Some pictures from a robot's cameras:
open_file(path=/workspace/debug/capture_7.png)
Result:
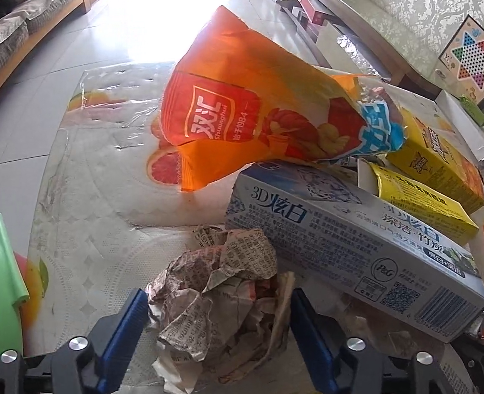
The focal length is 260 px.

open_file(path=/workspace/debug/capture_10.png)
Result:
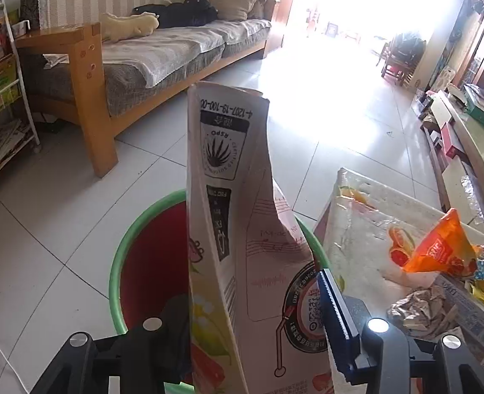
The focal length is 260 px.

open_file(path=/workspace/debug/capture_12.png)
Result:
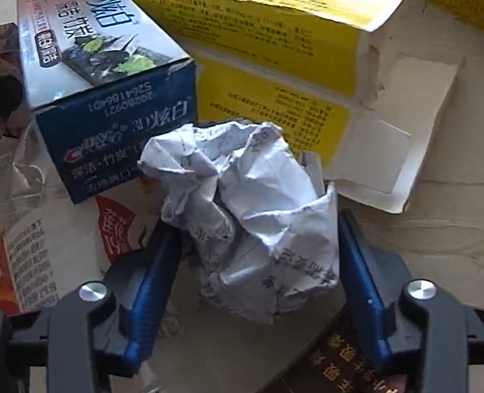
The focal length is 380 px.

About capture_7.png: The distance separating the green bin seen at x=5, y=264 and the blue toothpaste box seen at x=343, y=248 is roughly 19.3 cm.
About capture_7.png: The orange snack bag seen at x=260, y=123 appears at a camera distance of 12.1 cm.
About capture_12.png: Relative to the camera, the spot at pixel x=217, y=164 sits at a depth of 9.4 cm.
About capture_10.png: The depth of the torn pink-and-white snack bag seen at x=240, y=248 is 8.2 cm.
